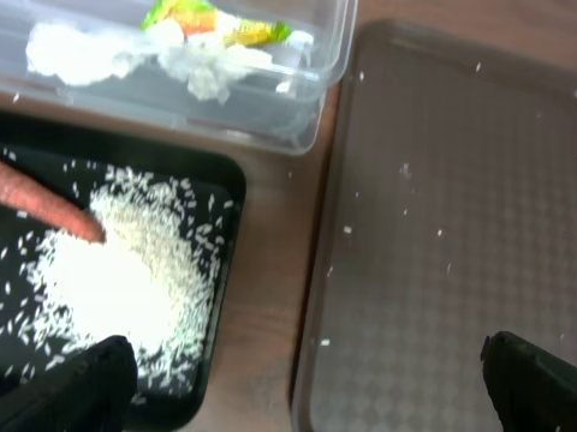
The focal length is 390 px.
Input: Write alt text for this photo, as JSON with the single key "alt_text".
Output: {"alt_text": "White grains spilled in and around a black tray, beside a brown tray and a clear plastic container on a brown surface"}
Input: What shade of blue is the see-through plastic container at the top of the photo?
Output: The container isn't blue; it is clear and colourless.
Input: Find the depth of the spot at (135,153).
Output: 30.5 cm.
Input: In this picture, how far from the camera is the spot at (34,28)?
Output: 32.0 cm.
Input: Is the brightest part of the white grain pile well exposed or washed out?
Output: Washed out
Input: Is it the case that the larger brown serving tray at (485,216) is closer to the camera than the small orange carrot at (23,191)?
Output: Nope.
